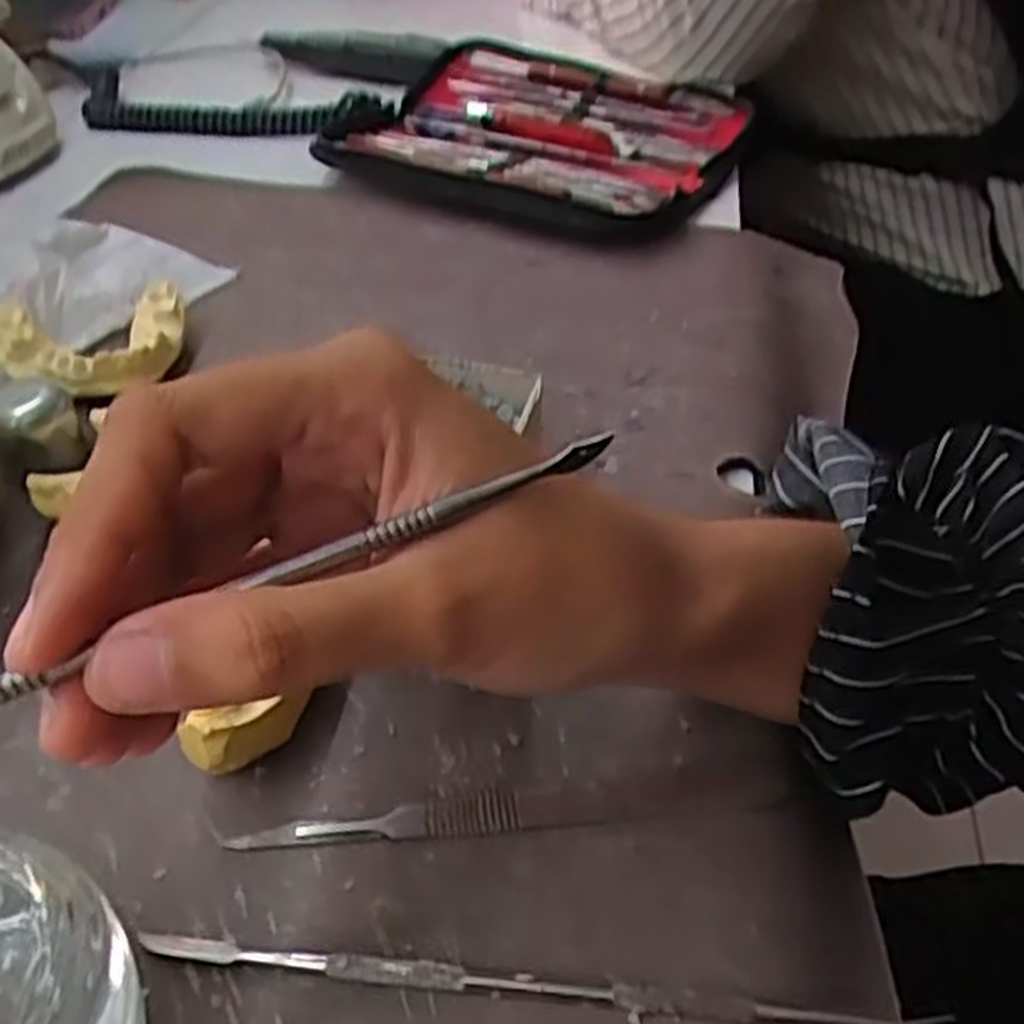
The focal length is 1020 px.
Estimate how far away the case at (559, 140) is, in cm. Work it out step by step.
Opposite edges: (343, 118), (713, 196)
Actual span ≈ 21.3 cm
Apparent span = √((713 − 343)² + (196 − 118)²) = 378 px
Depth = focal length × actual span / apparent span = 1020 × 21.3 / 378 = 57.5 cm
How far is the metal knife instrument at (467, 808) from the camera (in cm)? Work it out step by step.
Opposite edges: (218, 839), (784, 781)
Actual span ≈ 14.3 cm
Apparent span = √((784 − 218)² + (839 − 781)²) = 569 px
Depth = focal length × actual span / apparent span = 1020 × 14.3 / 569 = 25.6 cm
